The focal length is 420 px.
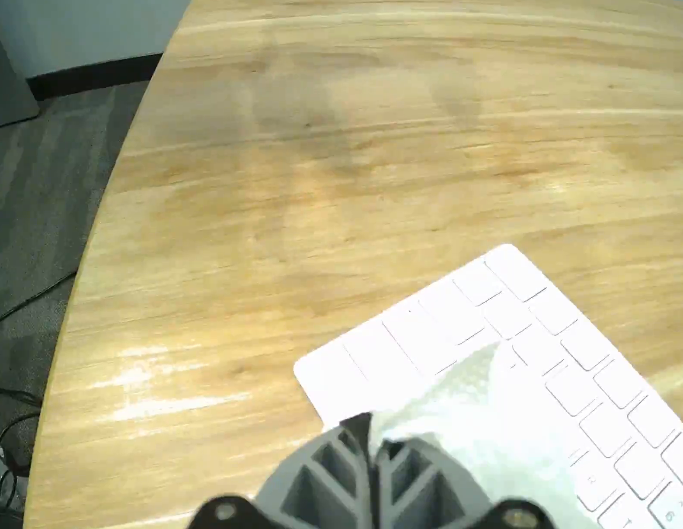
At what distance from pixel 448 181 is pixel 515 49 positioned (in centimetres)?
18.8

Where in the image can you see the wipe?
[494, 431]

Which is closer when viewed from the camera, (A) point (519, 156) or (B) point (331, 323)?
(B) point (331, 323)

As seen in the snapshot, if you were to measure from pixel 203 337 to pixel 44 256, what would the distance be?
4.063 ft

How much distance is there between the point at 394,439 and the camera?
0.311 ft

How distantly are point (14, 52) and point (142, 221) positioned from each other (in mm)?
1897

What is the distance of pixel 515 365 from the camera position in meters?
0.154

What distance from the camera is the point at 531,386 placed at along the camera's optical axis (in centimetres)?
14.8

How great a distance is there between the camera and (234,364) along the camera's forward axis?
0.162 m

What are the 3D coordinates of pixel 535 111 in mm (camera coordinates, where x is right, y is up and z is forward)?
(129, 105, 276)

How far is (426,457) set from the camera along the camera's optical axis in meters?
0.084

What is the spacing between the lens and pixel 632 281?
0.190 m

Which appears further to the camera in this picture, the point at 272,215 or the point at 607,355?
the point at 272,215

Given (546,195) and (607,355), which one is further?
(546,195)

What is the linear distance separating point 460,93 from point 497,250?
14.8cm

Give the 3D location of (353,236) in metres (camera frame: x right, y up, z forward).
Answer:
(0.005, 0.014, 0.203)

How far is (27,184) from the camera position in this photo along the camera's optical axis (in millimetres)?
1313

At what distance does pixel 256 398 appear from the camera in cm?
15.3

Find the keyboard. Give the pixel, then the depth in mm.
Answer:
(662,462), 128 mm
